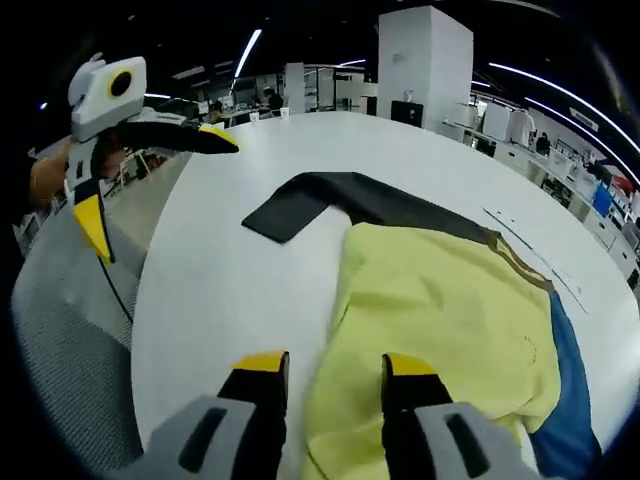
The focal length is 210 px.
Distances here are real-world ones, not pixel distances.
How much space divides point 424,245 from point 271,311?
0.607 ft

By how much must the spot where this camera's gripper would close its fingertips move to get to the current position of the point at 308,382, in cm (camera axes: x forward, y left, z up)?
(0.6, 2.8, -3.7)

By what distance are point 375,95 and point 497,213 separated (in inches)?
127.27

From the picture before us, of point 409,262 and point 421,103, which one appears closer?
point 409,262

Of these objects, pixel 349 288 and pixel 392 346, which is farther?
pixel 349 288

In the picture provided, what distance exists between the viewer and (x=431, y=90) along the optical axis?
171.0 centimetres

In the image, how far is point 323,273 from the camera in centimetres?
21.2

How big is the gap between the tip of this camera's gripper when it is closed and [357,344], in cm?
3.1

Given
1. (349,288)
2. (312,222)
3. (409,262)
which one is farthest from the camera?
(312,222)

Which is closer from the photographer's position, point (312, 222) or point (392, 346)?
point (392, 346)

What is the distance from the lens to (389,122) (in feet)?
3.363

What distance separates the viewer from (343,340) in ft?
0.514

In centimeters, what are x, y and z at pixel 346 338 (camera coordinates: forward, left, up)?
(15.8, -1.2, -6.5)

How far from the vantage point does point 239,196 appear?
0.341 metres

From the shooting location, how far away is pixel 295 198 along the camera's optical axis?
31.7 centimetres

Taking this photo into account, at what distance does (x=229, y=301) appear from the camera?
184mm

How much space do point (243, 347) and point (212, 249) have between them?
14.6 cm

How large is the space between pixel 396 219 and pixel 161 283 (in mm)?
317

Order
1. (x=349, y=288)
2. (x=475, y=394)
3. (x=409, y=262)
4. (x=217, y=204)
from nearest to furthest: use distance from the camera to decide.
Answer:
(x=475, y=394), (x=349, y=288), (x=409, y=262), (x=217, y=204)

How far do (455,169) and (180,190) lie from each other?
71.1 cm

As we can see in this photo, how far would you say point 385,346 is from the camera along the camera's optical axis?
0.498ft

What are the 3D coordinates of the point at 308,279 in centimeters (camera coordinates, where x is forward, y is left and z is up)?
(20.6, 2.2, -2.3)

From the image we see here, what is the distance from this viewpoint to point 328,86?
4.700 m

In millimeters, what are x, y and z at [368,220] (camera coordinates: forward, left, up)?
(270, -49, 47)

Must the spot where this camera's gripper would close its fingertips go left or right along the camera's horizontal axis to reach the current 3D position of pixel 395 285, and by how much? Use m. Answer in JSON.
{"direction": "right", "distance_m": 0.051}

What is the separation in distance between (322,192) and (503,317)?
295 mm

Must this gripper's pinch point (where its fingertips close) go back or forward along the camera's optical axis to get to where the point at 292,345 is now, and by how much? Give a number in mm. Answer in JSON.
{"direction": "forward", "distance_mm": 28}
